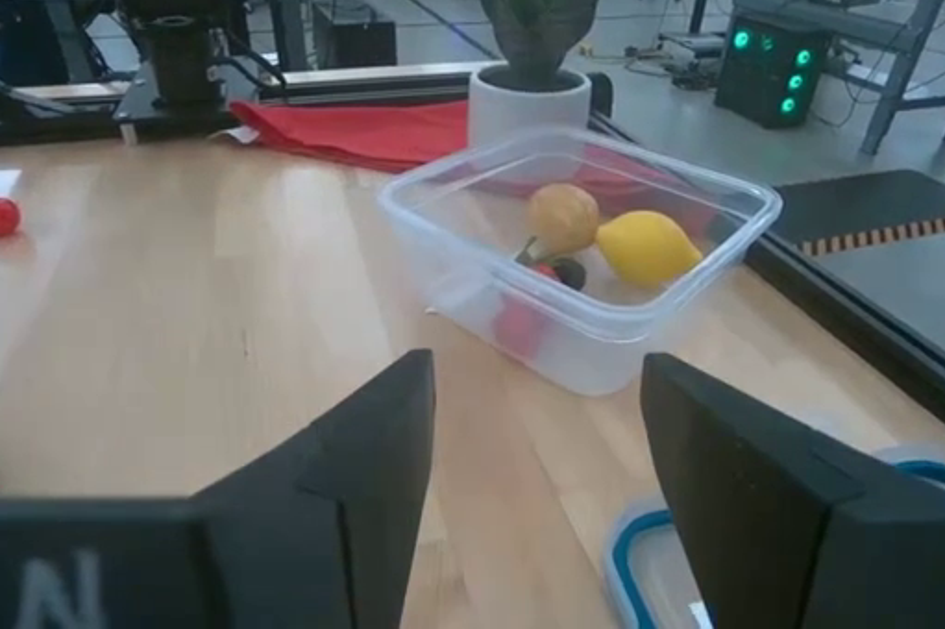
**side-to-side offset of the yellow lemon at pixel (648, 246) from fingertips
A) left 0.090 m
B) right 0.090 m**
B)

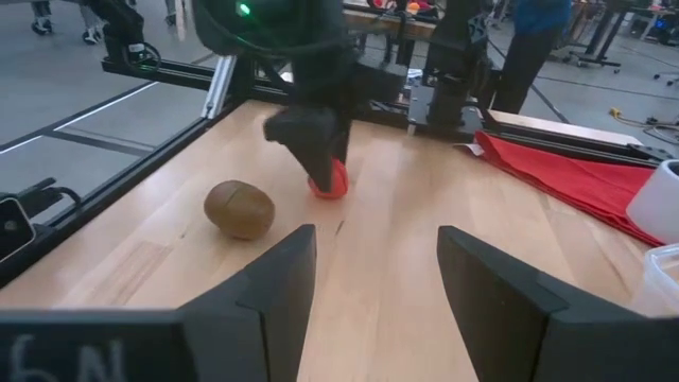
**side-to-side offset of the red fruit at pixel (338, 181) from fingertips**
left 0.010 m

